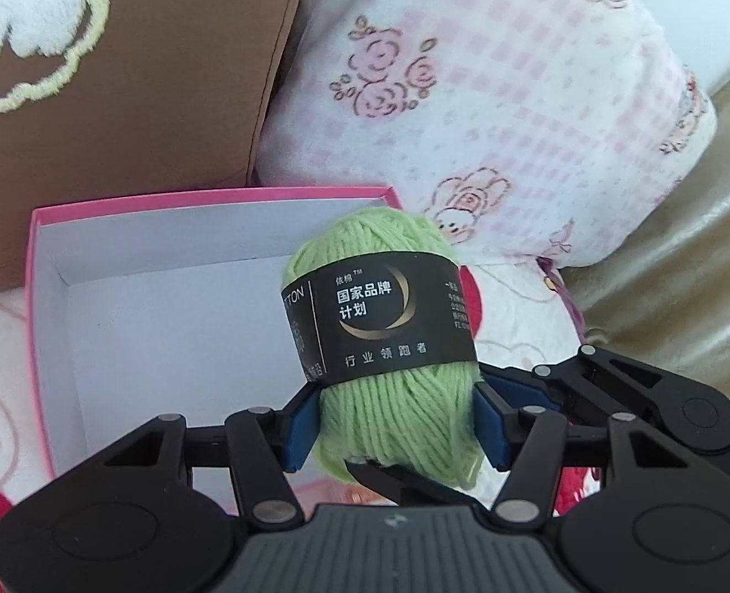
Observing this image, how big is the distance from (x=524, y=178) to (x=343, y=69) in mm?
237

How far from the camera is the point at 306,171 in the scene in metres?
0.325

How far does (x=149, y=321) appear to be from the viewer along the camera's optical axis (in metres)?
0.312

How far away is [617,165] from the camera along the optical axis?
42.3 centimetres

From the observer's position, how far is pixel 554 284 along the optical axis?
22.84 inches

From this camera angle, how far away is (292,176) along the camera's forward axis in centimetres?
32.9

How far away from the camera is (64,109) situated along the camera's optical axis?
0.169 metres

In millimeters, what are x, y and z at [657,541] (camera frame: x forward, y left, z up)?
(44, -45, -39)

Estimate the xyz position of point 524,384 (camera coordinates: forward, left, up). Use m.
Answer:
(0.158, -0.065, -0.036)

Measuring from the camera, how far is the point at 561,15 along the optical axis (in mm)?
242

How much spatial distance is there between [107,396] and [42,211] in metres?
0.149

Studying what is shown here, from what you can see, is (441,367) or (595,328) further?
(595,328)

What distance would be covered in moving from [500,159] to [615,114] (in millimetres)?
149

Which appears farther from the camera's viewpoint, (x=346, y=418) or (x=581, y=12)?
(x=581, y=12)

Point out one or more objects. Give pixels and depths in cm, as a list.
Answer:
- green yarn ball (390, 341): 12.7 cm
- pink box (41, 308): 20.0 cm

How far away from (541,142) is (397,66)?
186 mm

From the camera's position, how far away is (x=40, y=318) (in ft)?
0.643
